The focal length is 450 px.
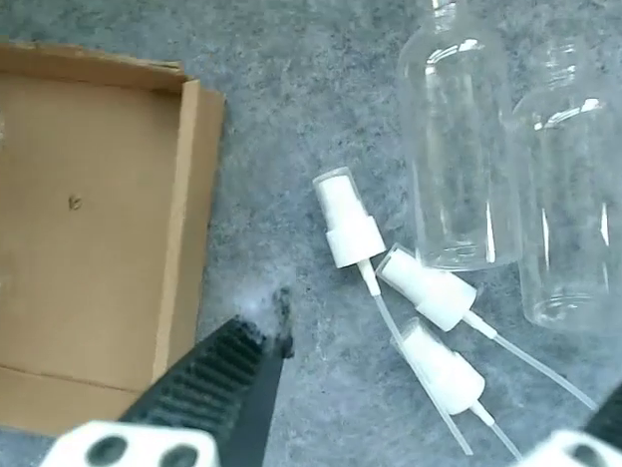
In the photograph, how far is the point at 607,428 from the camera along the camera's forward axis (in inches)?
2.81

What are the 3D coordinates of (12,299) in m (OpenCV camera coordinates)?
(-0.151, 0.033, 0.228)

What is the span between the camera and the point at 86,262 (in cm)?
22.2

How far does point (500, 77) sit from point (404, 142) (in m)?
0.048

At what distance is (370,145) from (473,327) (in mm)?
97

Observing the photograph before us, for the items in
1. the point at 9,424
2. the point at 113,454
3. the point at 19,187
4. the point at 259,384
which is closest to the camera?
the point at 113,454

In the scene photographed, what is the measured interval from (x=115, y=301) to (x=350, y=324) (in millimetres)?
116

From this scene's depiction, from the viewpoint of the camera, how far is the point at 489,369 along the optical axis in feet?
0.692

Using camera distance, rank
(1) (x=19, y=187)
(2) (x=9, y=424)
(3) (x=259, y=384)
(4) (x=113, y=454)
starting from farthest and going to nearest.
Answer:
(1) (x=19, y=187) → (2) (x=9, y=424) → (3) (x=259, y=384) → (4) (x=113, y=454)

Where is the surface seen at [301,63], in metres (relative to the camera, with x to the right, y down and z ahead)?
(-0.004, -0.076, 0.203)

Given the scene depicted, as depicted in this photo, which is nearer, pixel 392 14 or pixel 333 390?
pixel 392 14

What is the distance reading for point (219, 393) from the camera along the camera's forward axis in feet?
0.302

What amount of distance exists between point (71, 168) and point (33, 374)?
106mm

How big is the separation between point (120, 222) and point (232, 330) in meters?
0.133

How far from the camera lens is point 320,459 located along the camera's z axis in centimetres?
22.5

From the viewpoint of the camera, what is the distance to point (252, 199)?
8.34 inches

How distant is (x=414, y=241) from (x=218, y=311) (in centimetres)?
10.0

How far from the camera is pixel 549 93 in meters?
0.194

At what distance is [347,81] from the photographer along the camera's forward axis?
0.661 ft

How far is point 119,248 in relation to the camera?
0.219 meters

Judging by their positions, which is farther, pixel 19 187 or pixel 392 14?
pixel 19 187

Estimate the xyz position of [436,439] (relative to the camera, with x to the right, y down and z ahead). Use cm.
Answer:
(6.0, 9.9, 21.8)

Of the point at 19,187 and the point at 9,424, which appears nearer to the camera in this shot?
the point at 9,424
